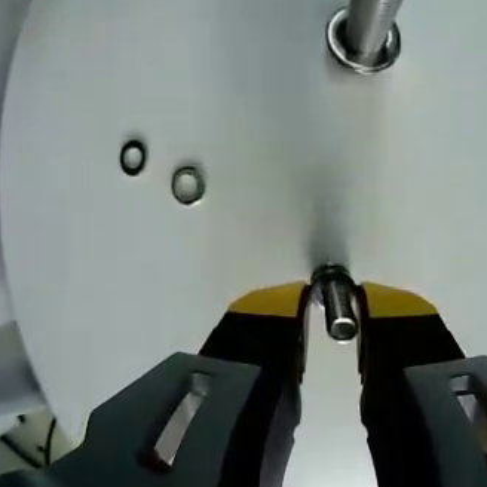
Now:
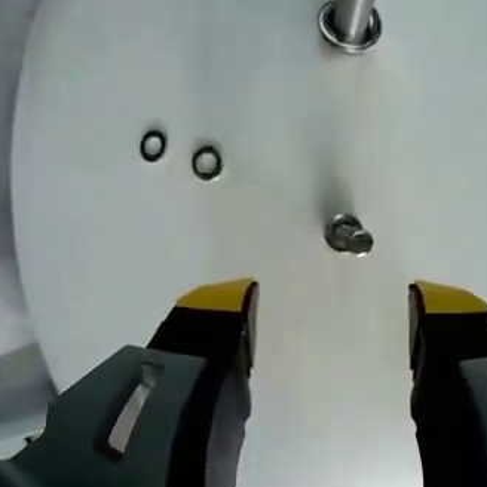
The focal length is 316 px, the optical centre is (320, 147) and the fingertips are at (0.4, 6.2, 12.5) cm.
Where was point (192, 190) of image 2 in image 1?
[171, 213]
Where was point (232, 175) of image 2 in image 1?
[213, 202]
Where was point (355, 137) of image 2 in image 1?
[355, 172]
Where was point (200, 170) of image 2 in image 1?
[180, 192]
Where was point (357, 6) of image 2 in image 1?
[373, 22]
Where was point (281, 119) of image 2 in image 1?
[273, 144]
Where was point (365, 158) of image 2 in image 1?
[365, 196]
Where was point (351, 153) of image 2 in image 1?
[348, 190]
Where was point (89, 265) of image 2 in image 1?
[69, 272]
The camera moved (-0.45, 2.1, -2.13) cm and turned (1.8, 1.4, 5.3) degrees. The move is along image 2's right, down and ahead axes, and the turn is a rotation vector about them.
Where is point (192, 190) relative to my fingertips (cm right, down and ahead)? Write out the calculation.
Same point in image 1: (171, 213)
Lens distortion: too large to triangulate
Depth by eye ≈ 16.5 cm
Right of the camera ≈ -7.1 cm
Down from the camera ≈ 2.4 cm
From the fingertips = (right, down, depth) - fingertips = (-7.1, 2.4, 16.5) - (0.4, 6.2, 12.5) = (-7.5, -3.8, 4.0) cm
Would closing now pinch that exact spot? no
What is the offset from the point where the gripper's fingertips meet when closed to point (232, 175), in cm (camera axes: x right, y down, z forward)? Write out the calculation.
Same point in image 1: (213, 202)
Lens distortion: small
Corrected for the turn = (213, 202) rotated by (-1.8, -1.4, -5.3) degrees = (210, 223)
Parallax in y = 223 - 175 = 48 px
Pixels from centre = 223 - 147 = 76 px
Depth = (focal length × move down - pixels from centre × move ahead) / parallax = (316 × 2.1 - 76 × (-2.13)) / 48 = (663.6 - (-161.88)) / 48 = 825.48 / 48 = 17.2 cm
Right of the camera = (x - centre x) × depth / focal length = (232 - 320) × 17.2 / 316 = -4.8 cm
Down from the camera = (y - centre y) × depth / focal length = (175 - 147) × 17.2 / 316 = 1.5 cm
From the fingertips = (right, down, depth) - fingertips = (-4.8, 1.5, 17.2) - (0.4, 6.2, 12.5) = (-5.2, -4.7, 4.7) cm
Would closing now pinch that exact spot? no
